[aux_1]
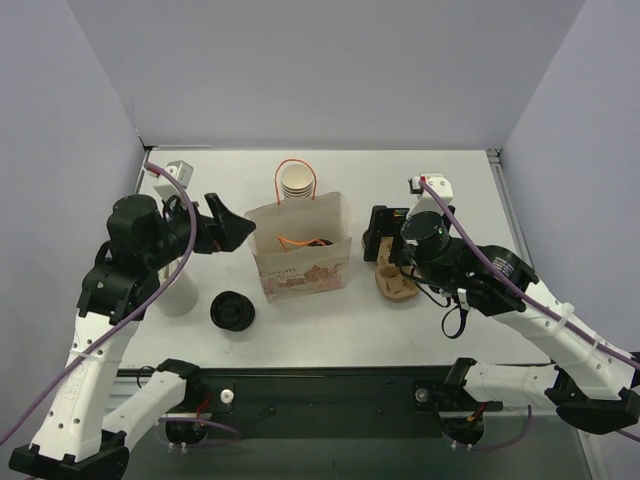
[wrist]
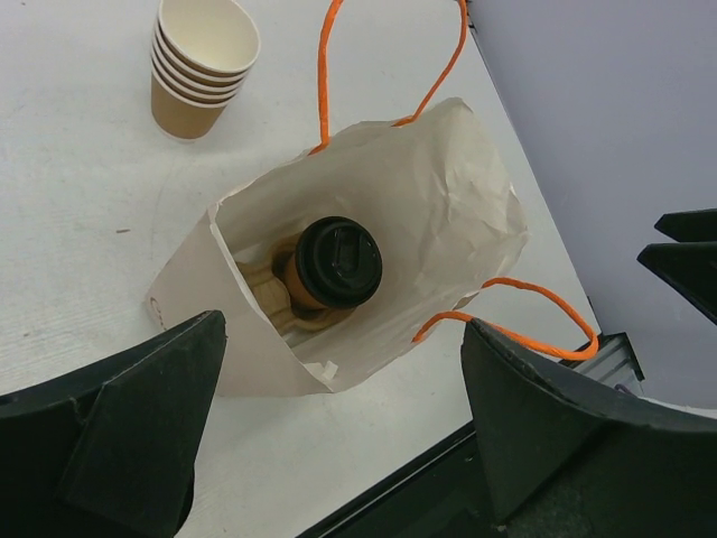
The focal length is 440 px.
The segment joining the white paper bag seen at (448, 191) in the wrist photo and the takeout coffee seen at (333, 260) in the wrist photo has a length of 0.119 meters.
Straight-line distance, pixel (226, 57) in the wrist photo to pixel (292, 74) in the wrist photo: 0.228 meters.
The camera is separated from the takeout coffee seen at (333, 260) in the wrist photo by 0.404 meters.
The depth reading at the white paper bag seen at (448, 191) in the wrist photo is 0.362 meters.
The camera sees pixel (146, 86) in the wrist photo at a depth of 0.487 meters.
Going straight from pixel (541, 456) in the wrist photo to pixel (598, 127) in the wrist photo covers 0.852 meters.
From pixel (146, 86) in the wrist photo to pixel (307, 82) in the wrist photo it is 0.214 meters.
